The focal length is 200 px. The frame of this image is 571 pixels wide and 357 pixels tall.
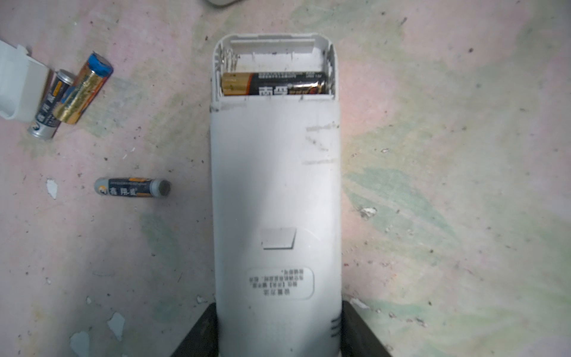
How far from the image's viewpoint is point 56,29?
0.126 metres

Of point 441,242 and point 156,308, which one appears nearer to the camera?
point 441,242

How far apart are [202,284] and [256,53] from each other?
4.48 inches

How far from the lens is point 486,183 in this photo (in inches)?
3.27

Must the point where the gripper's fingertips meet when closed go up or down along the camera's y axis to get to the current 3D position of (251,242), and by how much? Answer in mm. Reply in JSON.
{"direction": "up", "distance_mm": 32}

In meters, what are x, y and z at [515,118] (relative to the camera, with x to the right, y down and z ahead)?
(0.095, -0.029, 0.080)

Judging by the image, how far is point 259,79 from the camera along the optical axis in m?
0.085

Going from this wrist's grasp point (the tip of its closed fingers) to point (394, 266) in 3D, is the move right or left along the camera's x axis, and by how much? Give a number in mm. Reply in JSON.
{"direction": "right", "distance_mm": 55}

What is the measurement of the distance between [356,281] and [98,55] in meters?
0.188

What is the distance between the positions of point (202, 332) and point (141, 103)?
117 mm

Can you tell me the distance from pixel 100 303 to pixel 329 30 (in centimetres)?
19.9

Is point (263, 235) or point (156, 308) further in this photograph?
point (156, 308)

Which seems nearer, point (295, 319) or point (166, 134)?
point (295, 319)

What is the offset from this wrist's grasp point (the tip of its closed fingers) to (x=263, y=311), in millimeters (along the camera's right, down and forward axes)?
(-5, -5, -10)

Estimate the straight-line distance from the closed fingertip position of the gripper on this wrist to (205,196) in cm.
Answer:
6.6

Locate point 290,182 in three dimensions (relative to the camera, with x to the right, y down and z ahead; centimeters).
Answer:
(0.5, -0.5, 8.2)

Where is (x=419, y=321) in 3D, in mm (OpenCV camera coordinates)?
(65, 54, 91)

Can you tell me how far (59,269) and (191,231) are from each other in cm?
10.7

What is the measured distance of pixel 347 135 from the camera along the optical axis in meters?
0.093

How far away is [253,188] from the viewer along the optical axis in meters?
0.082

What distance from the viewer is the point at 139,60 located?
4.51 inches

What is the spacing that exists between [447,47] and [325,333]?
0.123 metres

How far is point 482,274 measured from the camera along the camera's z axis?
0.085m

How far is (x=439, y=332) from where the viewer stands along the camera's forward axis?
8.9cm

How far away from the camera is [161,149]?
0.115m
